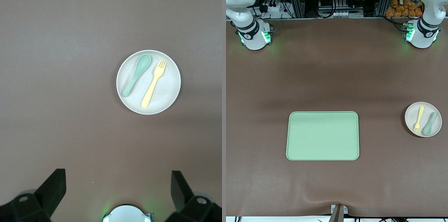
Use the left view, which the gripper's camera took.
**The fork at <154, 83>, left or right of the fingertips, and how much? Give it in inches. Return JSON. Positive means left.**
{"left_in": -3}

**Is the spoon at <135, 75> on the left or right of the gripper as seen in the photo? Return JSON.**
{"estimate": "right"}

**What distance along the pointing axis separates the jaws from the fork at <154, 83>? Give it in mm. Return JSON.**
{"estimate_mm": 419}

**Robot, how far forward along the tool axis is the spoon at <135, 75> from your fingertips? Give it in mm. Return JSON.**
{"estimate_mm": 409}

